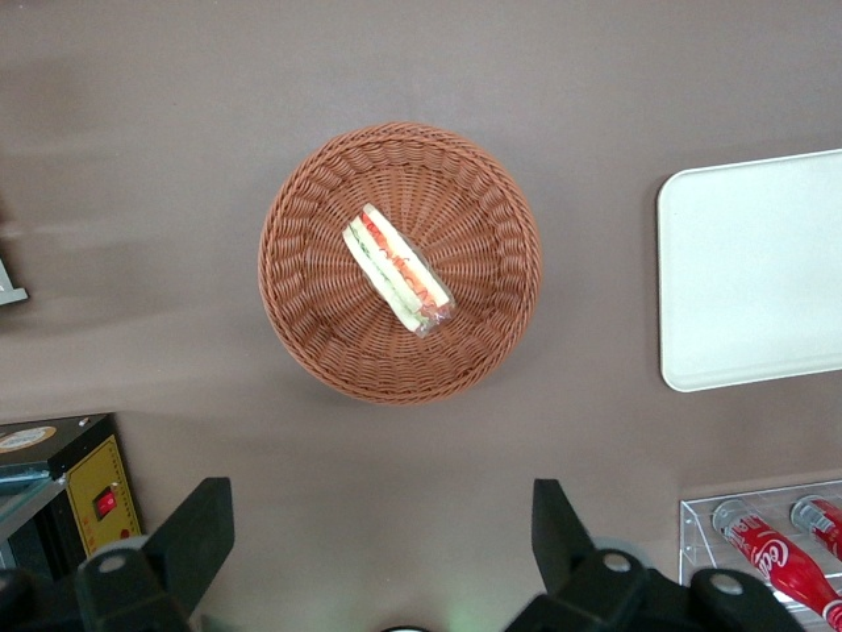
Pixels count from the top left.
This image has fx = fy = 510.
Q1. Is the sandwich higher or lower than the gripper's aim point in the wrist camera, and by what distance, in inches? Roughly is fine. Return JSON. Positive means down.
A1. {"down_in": -2}

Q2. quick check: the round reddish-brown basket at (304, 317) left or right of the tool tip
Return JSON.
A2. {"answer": "left"}

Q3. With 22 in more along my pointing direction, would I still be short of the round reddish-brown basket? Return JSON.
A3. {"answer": false}

